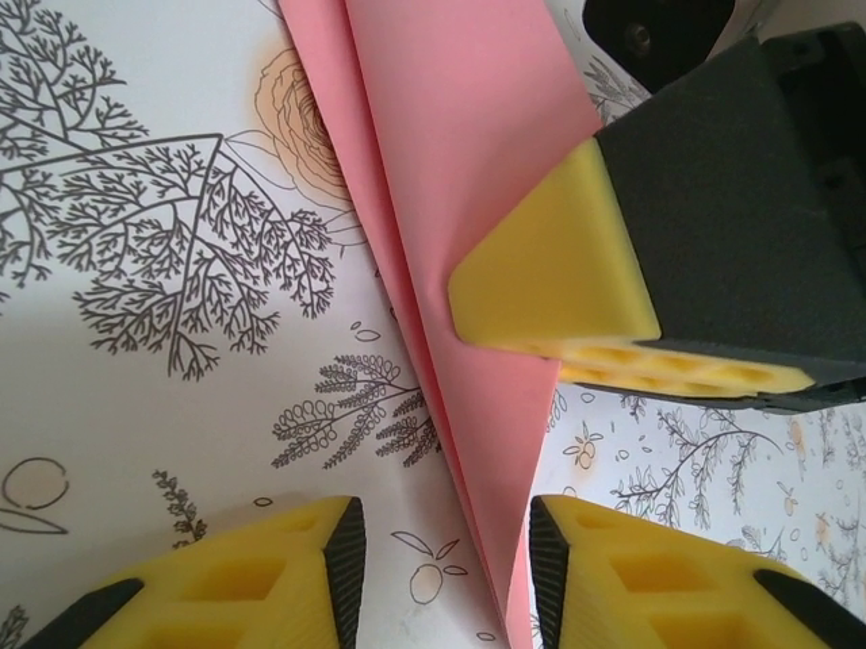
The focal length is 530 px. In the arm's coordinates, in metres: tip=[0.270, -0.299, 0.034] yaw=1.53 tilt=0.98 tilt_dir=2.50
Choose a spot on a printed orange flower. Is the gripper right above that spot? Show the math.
Printed orange flower: pixel (301, 102)
Spot straight below the gripper: (384, 515)
Gap right in the image ≈ -0.026 m
Gap up in the image ≈ 0.088 m
Image right, in the arm's axes = (cos(yaw), sin(yaw)) = (cos(1.53), sin(1.53)) = (0.041, 0.999)
Image up, in the arm's axes = (-sin(yaw), cos(yaw)) = (-0.999, 0.041)
Move = gap right × image right + gap up × image up = -0.026 × (0.041, 0.999) + 0.088 × (-0.999, 0.041) = (-0.089, -0.022) m
New position = tip + move = (0.270, -0.299) + (-0.089, -0.022) = (0.181, -0.321) m
Length of the move = √((-0.089)² + (-0.022)²) = 0.092 m
Lined up (within 0.02 m)? 0.092 ≥ 0.02, so no
